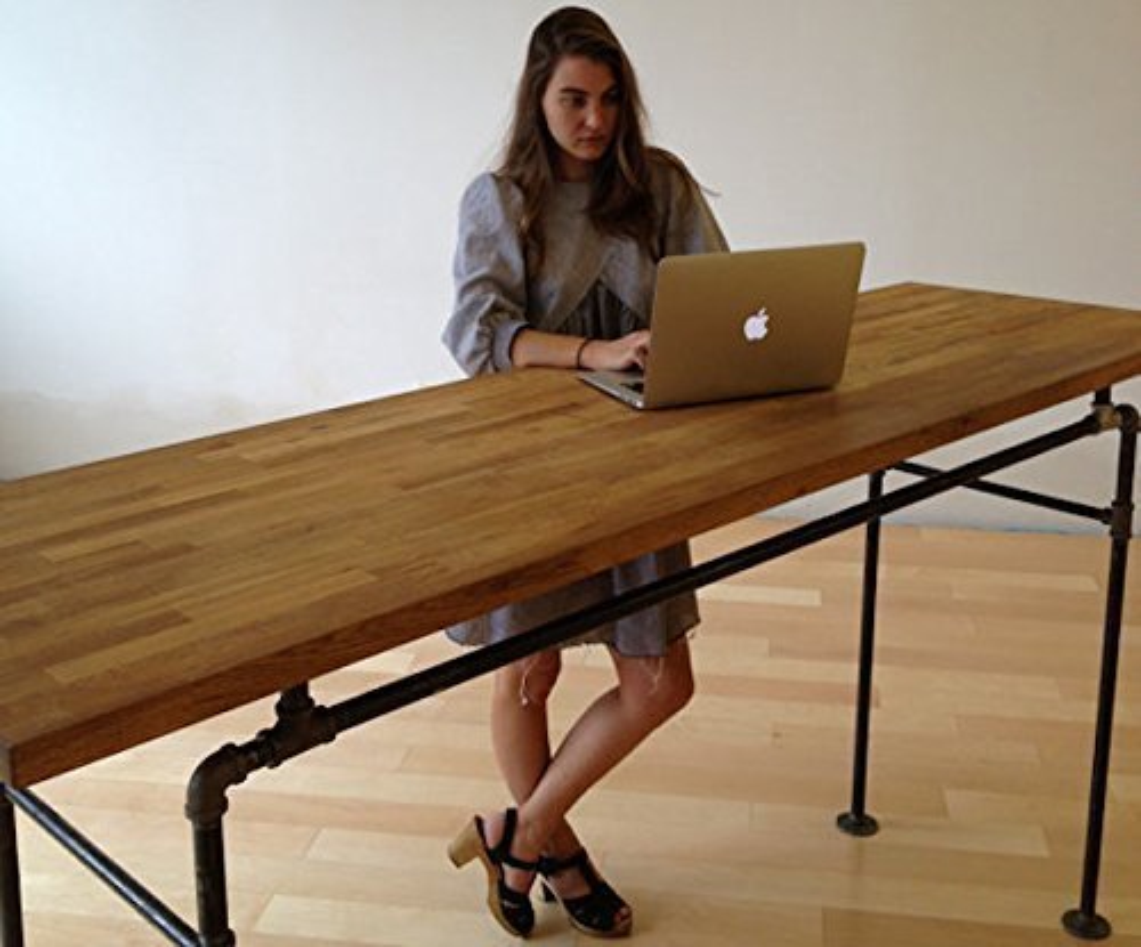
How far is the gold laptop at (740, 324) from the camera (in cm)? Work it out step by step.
Opposite edges: (580, 373), (848, 349)
Real span ≈ 32.2 cm
Span in pixels = sqrt((848 - 580)^2 + (373 - 349)^2) = 269 px
Focal length ≈ 1570 px
Distance from the camera = focal length * real span / span in pixels = 1570 * 32.2 / 269 = 187.9 cm
